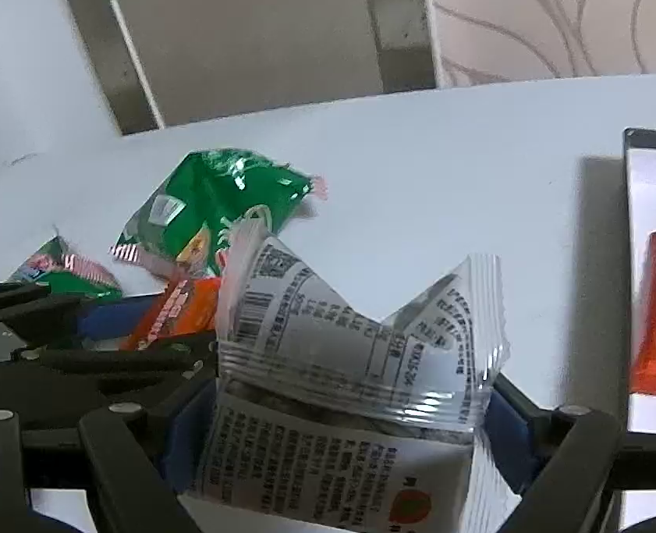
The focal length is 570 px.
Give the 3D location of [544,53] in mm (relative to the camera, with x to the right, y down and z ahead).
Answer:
(239, -235, 582)

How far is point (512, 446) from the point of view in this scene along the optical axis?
0.10m

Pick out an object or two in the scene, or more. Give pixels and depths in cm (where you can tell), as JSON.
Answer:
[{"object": "clear printed packet", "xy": [352, 380]}, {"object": "orange packet", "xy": [185, 314], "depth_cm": 26.4}, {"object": "green bags", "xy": [220, 208], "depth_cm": 35.1}, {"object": "table", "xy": [469, 161], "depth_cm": 41.2}]

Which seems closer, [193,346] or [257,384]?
[257,384]

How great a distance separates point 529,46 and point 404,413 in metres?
0.58

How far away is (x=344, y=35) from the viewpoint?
1.829ft

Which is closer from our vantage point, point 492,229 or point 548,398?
point 548,398

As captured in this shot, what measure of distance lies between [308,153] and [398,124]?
79 mm

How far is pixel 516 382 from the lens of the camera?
0.27 meters

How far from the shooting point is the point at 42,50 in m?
0.66

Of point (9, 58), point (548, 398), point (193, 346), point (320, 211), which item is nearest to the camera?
point (193, 346)

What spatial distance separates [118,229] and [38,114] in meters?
0.41

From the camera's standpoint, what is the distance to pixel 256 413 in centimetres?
11.3

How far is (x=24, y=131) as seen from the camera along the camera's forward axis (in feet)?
2.41

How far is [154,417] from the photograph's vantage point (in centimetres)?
9.6

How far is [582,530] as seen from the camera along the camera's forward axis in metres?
0.06

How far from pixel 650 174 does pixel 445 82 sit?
335mm

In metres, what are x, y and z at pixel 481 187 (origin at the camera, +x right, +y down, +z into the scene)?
(0.105, -0.054, 0.388)
